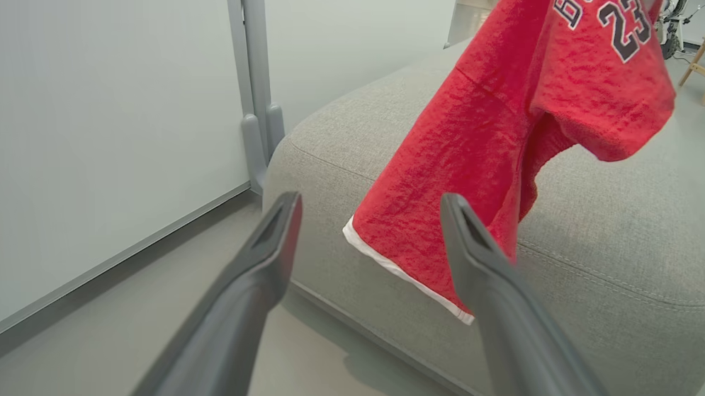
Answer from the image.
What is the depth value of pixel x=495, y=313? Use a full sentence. In camera coordinates, pixel x=495, y=313 has a depth of 0.070 meters.
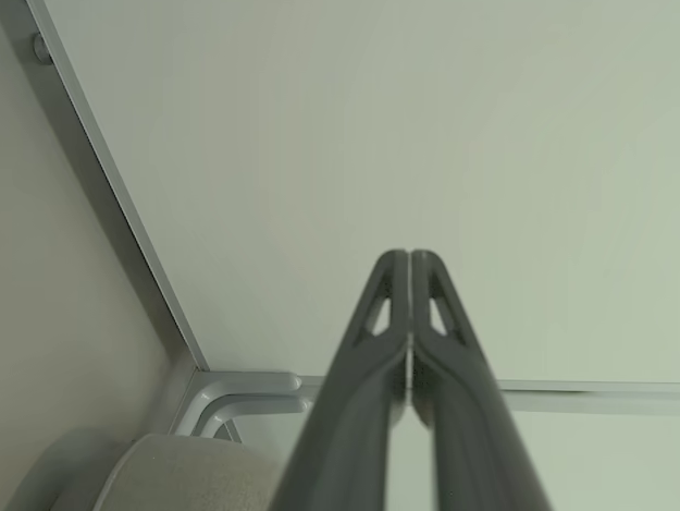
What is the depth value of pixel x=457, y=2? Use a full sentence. In camera coordinates, pixel x=457, y=2 has a depth of 0.497 meters.
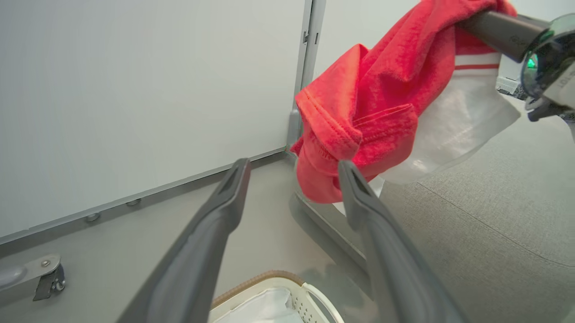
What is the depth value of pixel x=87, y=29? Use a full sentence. In camera coordinates, pixel x=87, y=29 has a depth of 0.384 meters.
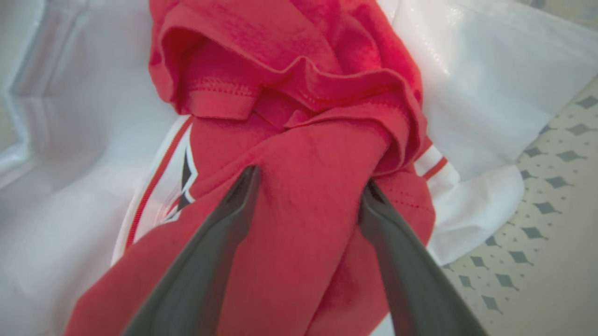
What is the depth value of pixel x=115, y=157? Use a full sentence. In camera coordinates, pixel x=115, y=157 has a depth of 0.115 meters.
